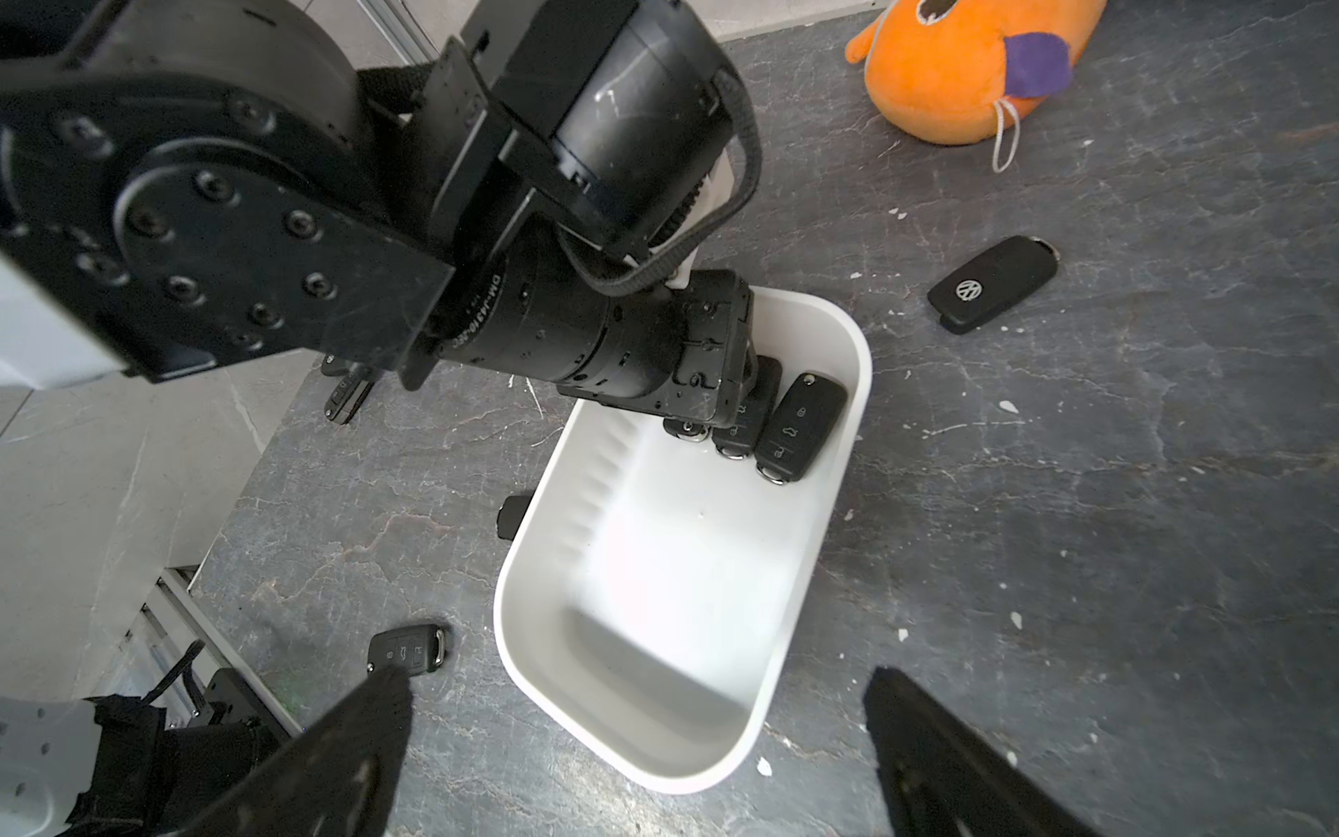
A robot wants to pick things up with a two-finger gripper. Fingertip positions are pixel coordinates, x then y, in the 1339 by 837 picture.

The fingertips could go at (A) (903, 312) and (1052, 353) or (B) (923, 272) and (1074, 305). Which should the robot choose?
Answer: B

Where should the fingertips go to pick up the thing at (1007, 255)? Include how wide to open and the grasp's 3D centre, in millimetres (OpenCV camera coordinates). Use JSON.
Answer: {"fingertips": [[958, 259], [1031, 319]], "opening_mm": 56, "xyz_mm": [211, -74, 282]}

